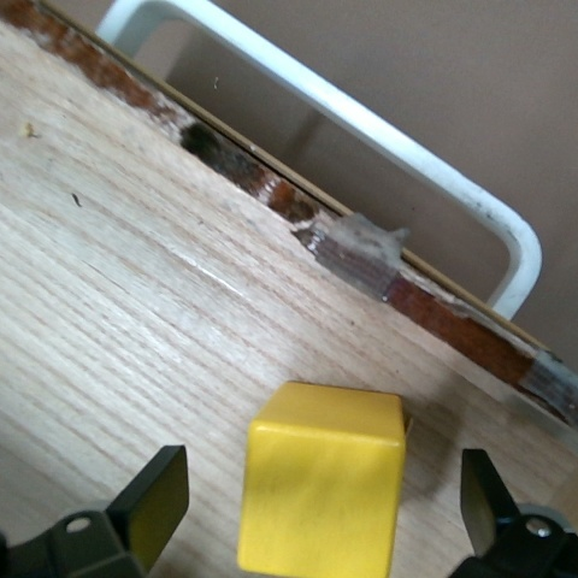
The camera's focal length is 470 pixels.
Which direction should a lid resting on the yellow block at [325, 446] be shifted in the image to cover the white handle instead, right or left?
left
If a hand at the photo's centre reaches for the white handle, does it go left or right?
left
